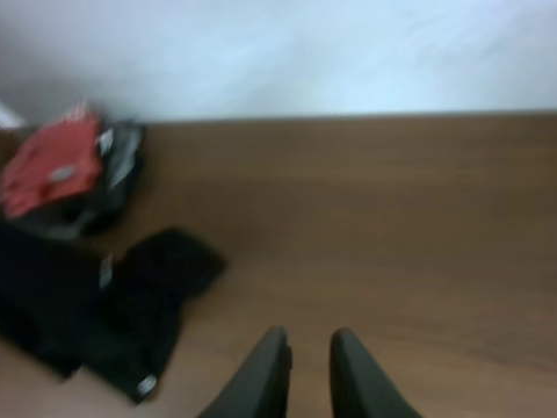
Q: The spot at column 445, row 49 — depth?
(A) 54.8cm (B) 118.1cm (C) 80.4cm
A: (A) 54.8cm
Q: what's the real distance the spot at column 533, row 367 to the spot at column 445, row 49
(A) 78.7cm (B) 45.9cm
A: (B) 45.9cm
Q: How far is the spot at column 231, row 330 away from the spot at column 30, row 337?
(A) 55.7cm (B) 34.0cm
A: (B) 34.0cm
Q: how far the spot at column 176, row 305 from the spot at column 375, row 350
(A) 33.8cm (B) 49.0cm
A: (A) 33.8cm
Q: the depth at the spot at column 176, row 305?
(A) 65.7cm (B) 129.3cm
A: (A) 65.7cm
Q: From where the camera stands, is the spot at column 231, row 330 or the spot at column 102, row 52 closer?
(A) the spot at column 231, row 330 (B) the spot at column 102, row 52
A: (A) the spot at column 231, row 330
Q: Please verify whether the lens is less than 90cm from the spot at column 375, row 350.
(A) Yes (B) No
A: (A) Yes
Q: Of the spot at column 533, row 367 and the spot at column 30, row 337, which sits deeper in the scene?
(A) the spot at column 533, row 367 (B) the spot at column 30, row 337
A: (B) the spot at column 30, row 337
